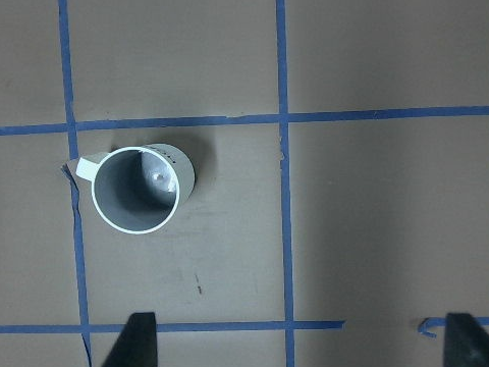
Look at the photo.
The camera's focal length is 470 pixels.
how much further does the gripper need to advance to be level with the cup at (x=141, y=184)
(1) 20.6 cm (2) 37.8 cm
2
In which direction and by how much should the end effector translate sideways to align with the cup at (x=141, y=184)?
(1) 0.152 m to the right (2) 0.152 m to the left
2
